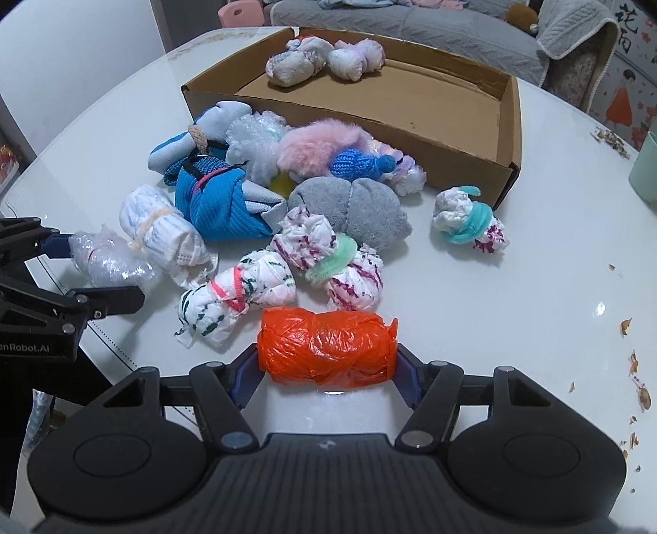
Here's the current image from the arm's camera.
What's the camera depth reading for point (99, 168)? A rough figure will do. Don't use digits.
Twenty-five centimetres.
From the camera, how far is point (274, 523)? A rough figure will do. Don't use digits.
Three centimetres.
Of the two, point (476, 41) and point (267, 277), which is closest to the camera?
Point (267, 277).
